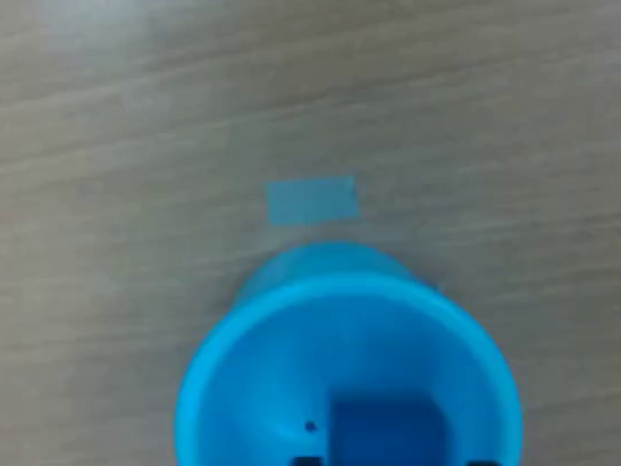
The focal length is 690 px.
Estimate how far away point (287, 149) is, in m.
0.256
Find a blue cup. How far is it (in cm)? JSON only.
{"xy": [342, 362], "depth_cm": 26.9}
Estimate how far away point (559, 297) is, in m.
0.266
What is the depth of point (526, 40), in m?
0.242
